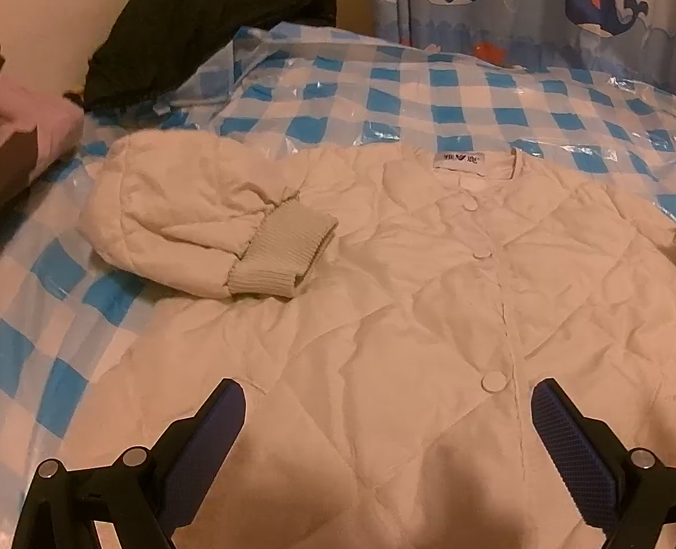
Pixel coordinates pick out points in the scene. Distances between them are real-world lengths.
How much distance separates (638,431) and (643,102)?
762mm

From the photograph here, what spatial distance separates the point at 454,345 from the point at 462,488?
0.311 feet

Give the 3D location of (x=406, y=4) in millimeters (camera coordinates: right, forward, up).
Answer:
(146, 704, 685)

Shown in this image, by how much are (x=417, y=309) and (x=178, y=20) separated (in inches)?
28.87

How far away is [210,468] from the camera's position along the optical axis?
8.4 cm

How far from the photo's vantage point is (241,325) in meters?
0.248

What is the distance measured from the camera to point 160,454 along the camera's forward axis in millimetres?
72

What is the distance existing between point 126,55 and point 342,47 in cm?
43.6

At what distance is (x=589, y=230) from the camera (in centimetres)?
30.5

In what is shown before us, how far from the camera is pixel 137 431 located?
185 millimetres

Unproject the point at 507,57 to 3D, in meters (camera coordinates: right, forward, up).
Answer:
(0.434, 0.754, 0.593)

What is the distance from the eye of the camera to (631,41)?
0.556m

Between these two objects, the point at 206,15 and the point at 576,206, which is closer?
the point at 576,206

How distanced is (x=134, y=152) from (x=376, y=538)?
345mm

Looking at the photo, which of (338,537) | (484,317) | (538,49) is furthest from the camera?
(538,49)

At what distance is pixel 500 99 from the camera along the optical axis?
0.544m

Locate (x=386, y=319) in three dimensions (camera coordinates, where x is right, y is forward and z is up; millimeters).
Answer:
(32, 238, -30)

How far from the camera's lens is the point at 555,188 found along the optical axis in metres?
0.374

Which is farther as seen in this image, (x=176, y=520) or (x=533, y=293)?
(x=533, y=293)

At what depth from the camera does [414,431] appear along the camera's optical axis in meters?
0.175

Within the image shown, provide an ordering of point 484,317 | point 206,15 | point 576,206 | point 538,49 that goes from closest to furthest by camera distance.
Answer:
point 484,317, point 576,206, point 206,15, point 538,49

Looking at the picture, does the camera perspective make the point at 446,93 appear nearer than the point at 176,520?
No

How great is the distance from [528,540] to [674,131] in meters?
0.793
